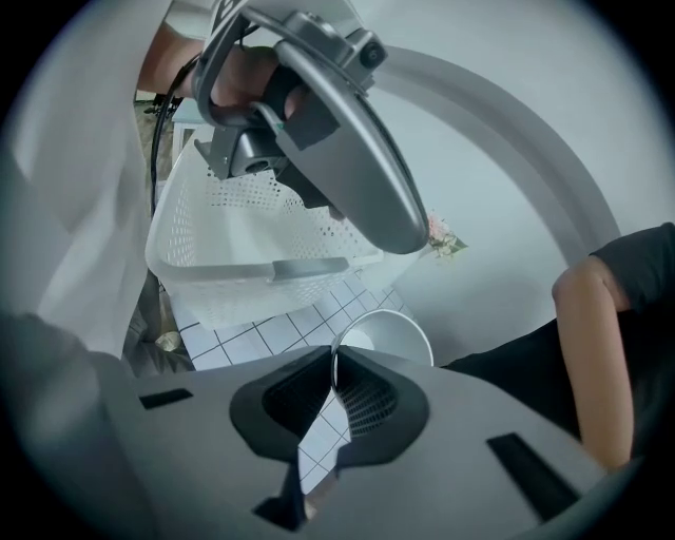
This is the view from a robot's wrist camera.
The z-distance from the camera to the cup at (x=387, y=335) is 13.7 centimetres.
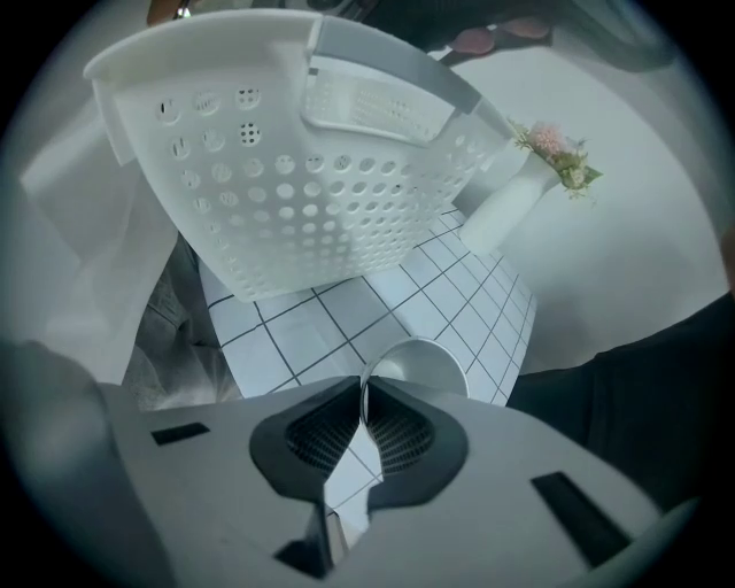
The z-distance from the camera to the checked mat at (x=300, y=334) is 19.0 centimetres.
